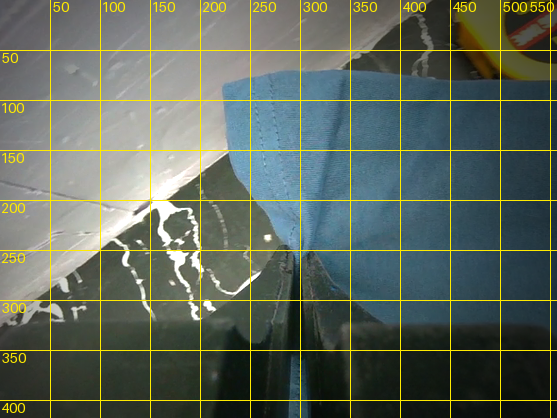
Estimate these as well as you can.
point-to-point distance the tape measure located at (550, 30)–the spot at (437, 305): 4.6 inches
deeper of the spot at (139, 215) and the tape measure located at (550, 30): the spot at (139, 215)
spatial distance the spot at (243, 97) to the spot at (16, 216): 4.8 inches
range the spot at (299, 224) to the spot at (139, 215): 4.7 inches
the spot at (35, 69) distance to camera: 4.9 inches
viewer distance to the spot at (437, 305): 5.6 inches
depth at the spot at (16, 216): 7.1 inches
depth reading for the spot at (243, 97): 5.7 inches
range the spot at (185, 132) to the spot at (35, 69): 2.8 inches
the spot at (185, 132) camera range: 7.3 inches
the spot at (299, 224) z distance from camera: 5.7 inches
